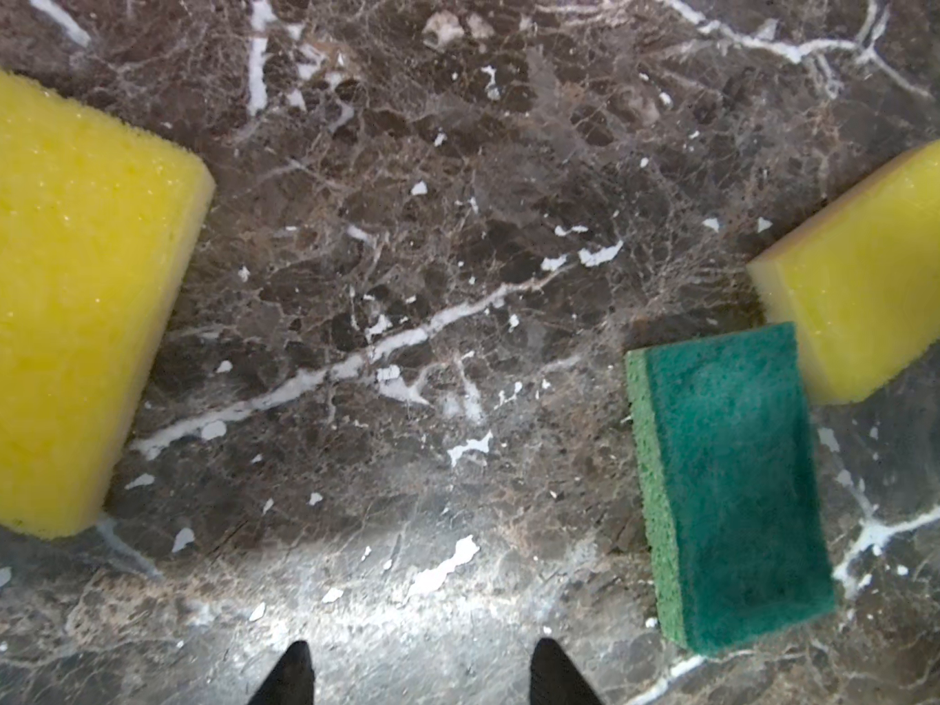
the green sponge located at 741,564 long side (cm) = 11.4
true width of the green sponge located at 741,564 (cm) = 7.3
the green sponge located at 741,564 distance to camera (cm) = 18.7
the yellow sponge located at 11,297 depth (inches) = 5.2
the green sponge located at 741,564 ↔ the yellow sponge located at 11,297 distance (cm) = 26.7
